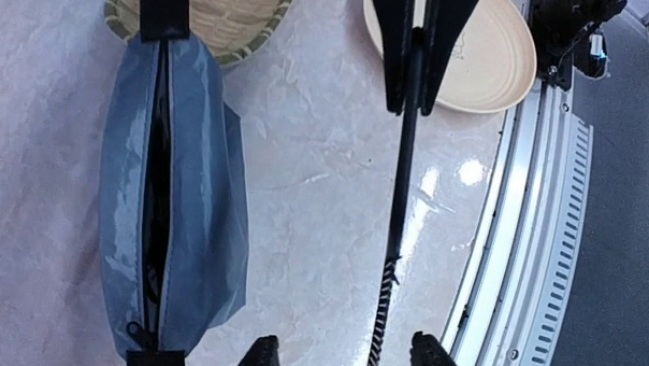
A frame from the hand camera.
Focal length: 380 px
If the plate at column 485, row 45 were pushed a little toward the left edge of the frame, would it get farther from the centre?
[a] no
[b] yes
[a]
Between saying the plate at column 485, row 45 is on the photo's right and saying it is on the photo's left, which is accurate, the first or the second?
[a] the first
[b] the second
[a]
